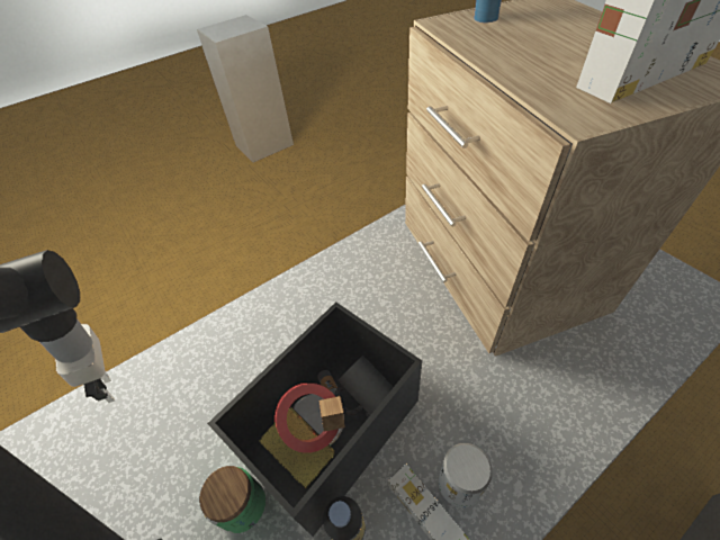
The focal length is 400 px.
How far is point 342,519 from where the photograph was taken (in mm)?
568

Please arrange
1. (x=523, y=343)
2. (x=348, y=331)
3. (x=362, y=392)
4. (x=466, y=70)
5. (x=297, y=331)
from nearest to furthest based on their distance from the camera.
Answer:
(x=466, y=70) < (x=362, y=392) < (x=348, y=331) < (x=523, y=343) < (x=297, y=331)

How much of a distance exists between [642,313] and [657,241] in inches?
9.90

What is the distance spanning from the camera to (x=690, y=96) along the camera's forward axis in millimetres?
517

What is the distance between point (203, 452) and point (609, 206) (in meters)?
0.820

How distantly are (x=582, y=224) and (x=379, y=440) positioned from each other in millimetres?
487

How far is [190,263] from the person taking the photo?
211.8 cm

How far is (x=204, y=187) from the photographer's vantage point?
254.9 centimetres

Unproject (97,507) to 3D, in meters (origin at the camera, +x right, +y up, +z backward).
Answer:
(-0.470, -0.426, -0.719)

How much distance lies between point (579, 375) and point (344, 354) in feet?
1.596

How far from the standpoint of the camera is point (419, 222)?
1025mm

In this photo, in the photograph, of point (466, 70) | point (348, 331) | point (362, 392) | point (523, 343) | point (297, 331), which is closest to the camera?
point (466, 70)

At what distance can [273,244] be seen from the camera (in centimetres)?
216.9

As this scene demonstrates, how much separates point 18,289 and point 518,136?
2.043 ft

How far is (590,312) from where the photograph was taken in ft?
2.820

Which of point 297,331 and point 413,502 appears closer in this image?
point 413,502

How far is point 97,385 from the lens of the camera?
0.594 m

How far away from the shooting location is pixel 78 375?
558 mm

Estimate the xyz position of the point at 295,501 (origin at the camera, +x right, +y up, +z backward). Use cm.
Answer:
(-11.3, -40.4, -70.2)

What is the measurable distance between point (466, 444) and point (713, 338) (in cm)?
63.2

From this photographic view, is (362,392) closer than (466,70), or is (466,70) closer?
(466,70)

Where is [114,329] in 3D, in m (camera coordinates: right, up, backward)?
(-1.149, -0.276, -1.876)

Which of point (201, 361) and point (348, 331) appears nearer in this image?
point (348, 331)
